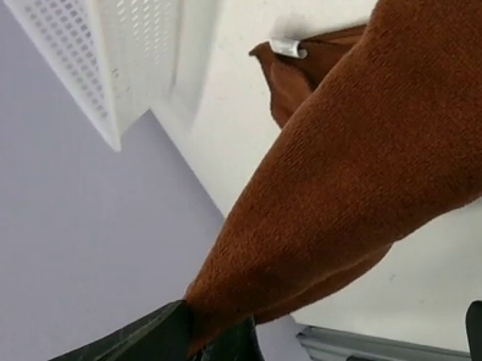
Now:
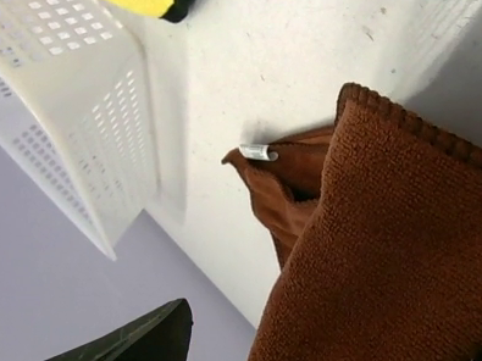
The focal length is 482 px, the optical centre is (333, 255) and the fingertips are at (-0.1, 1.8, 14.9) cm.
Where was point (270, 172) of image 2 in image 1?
[297, 68]
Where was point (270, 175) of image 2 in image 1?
[297, 71]
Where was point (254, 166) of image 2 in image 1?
[282, 61]
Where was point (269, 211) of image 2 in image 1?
[286, 111]
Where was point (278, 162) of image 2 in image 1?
[306, 61]
